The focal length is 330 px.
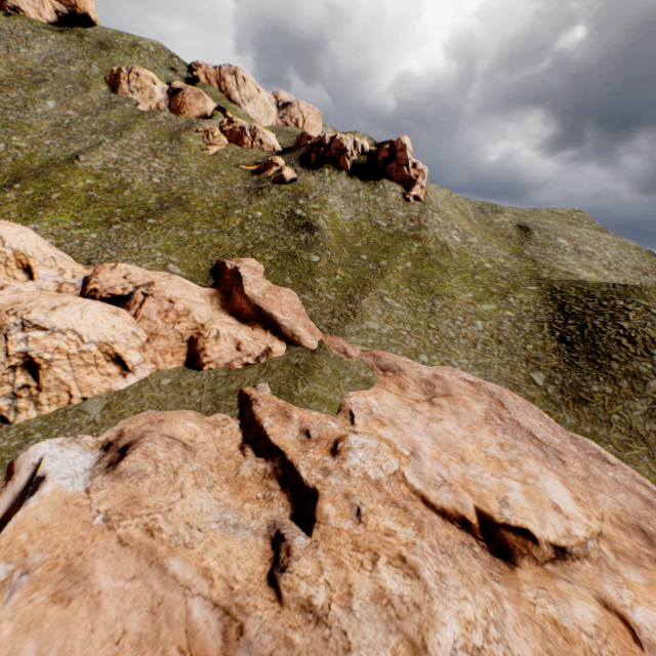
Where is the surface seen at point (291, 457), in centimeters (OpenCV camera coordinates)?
(-196, 699, 1769)

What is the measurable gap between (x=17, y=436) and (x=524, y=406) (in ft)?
117

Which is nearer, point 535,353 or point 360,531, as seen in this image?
point 360,531

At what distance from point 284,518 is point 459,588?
7751 millimetres

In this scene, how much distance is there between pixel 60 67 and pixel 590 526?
113129mm

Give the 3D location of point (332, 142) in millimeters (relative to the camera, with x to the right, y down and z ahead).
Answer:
(839, -33650, 59656)

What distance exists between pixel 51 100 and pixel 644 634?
102410 millimetres

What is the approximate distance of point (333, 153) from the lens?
192 feet

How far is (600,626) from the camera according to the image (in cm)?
1387

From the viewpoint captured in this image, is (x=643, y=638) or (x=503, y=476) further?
(x=503, y=476)

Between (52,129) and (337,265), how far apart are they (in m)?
61.0

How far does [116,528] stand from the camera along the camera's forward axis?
12375 millimetres

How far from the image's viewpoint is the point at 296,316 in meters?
31.2

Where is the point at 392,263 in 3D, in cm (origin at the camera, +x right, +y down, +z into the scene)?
(815, -815, 4172)

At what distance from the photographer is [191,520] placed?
44.9 feet

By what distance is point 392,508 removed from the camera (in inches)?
607

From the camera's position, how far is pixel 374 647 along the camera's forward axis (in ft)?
34.0

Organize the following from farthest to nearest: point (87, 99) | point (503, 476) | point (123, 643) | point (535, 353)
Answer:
point (87, 99), point (535, 353), point (503, 476), point (123, 643)

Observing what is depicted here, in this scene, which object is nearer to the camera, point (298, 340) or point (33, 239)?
point (298, 340)

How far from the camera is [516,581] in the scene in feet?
48.7

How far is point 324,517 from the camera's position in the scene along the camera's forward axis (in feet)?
47.7

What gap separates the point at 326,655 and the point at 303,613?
131cm

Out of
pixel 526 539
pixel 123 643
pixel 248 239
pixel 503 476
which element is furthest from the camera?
pixel 248 239
